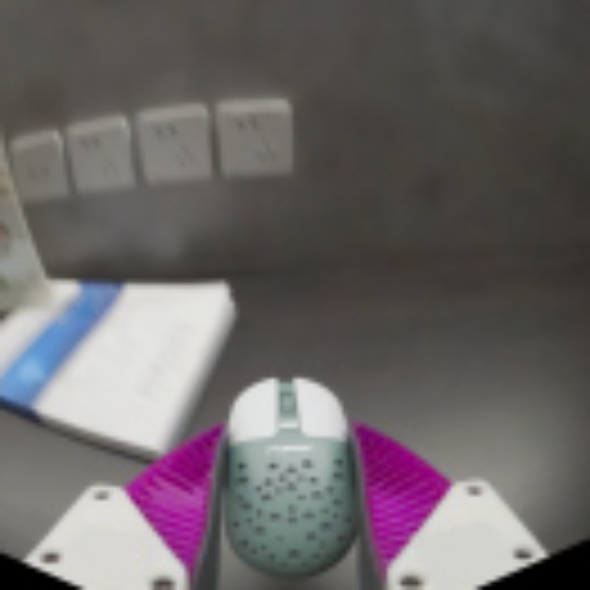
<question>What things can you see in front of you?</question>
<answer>I see a computer mouse, a white item with a blue band, four wall sockets and part of a pale object at the left edge.</answer>
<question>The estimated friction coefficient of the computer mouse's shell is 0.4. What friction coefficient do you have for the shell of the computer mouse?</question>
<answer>The friction coefficient of the mouse's shell is estimated at 0.4.</answer>
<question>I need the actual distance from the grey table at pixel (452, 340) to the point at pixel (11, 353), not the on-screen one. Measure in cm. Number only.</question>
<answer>51.2</answer>
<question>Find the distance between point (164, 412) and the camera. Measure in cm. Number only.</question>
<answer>31.3</answer>
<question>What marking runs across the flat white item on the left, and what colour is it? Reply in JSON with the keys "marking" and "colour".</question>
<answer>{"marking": "band", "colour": "blue"}</answer>
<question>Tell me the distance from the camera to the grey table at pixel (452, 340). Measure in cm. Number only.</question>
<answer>42.8</answer>
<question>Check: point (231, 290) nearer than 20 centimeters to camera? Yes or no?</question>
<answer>No</answer>
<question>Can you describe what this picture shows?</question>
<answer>My gripper's magenta fingers are around a green and white computer mouse above a dark grey surface, with a white item with a blue band and a row of wall sockets beyond it.</answer>
